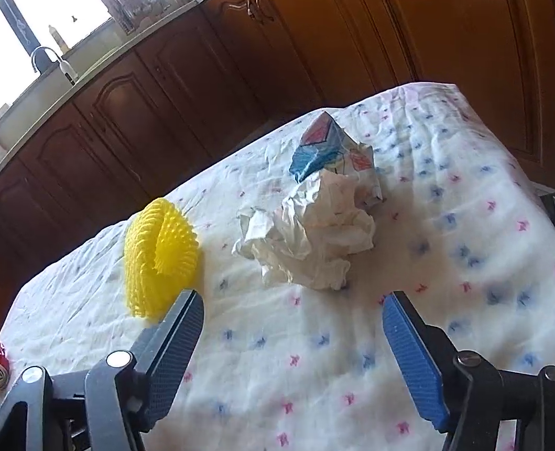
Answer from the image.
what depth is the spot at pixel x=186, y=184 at 41.7 cm
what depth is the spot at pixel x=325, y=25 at 77.3 cm
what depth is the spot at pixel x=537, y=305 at 11.3 cm
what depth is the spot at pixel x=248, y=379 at 17.6 cm
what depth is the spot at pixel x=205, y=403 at 17.8 cm
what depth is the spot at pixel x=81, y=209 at 133.0 cm
